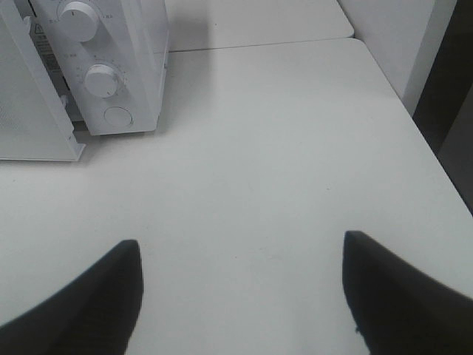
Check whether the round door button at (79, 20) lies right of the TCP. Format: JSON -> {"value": false}
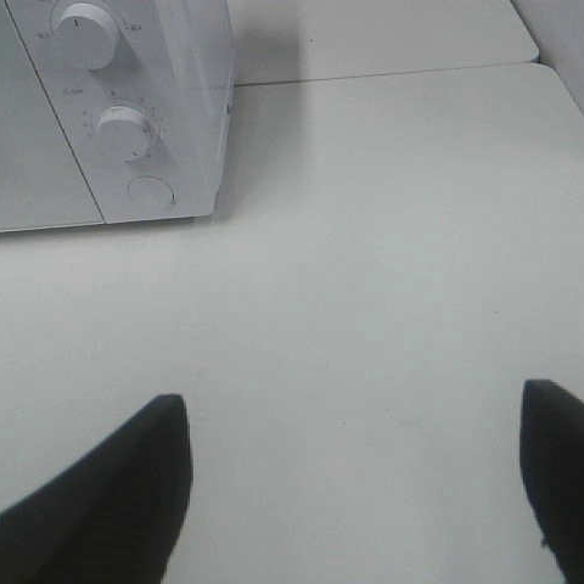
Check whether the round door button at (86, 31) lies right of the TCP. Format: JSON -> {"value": false}
